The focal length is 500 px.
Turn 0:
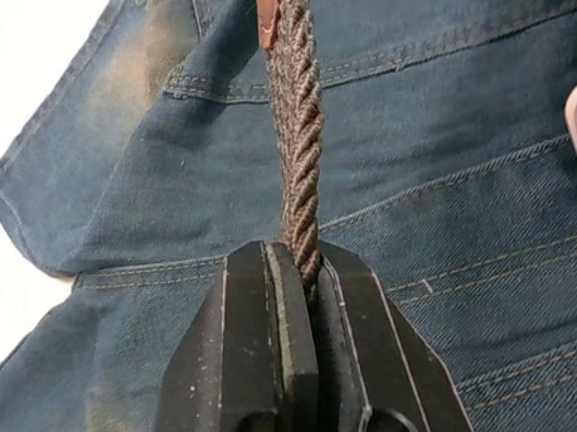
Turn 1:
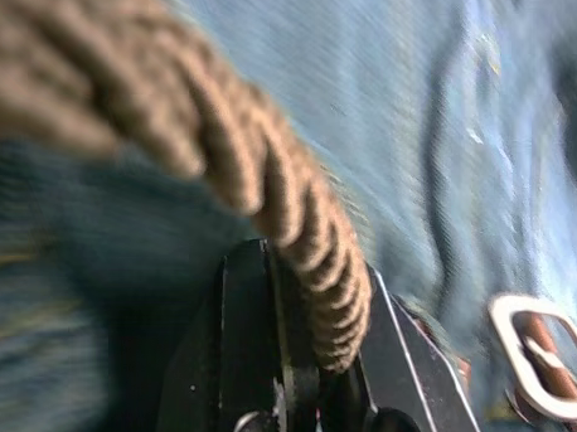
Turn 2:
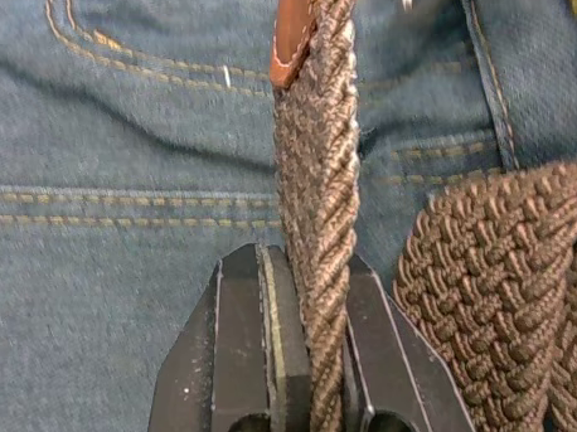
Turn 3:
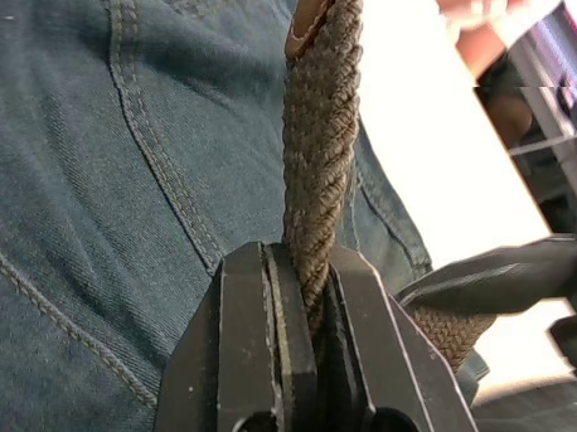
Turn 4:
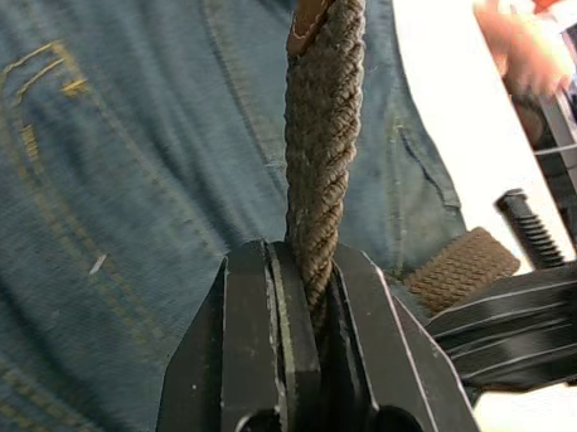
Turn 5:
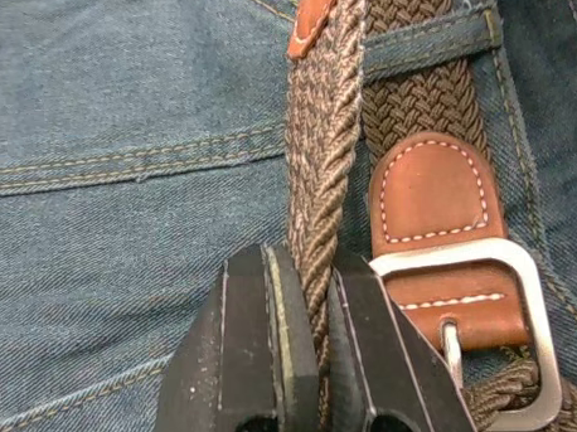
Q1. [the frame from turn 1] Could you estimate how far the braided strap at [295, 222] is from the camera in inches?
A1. 2.2

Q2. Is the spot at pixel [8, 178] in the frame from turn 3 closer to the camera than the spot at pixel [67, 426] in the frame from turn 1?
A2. no

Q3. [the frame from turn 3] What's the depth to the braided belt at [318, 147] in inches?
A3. 3.0

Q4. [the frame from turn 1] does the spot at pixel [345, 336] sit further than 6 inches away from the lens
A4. no

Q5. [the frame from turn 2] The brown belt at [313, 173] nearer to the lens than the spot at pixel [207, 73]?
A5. yes

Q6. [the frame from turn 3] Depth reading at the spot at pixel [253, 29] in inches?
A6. 9.9

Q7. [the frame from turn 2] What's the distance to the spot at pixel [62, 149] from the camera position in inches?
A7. 5.8

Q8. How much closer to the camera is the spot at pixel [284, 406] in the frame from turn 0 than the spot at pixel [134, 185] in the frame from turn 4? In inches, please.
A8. 3.5

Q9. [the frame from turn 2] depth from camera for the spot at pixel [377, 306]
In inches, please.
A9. 2.8

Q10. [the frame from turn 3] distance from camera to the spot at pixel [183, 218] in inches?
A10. 7.5

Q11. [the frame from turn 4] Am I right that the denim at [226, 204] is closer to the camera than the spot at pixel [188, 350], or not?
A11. no

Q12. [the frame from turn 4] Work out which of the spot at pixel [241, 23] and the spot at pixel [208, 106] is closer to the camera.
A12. spot at pixel [208, 106]

